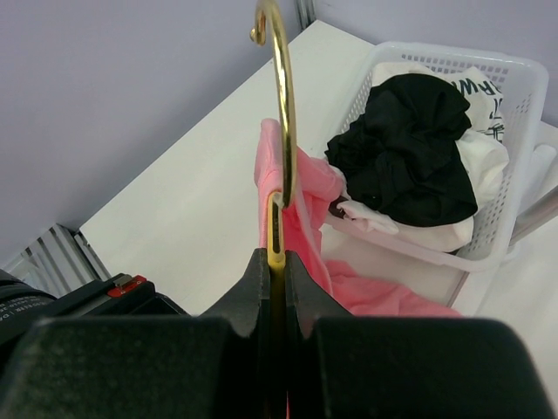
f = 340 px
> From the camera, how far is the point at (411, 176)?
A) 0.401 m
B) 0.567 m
A)
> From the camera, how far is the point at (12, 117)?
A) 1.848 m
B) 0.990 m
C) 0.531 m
C)
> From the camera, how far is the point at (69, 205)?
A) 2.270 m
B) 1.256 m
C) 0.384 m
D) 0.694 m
D)
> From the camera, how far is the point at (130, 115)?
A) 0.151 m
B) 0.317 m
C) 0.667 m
C)
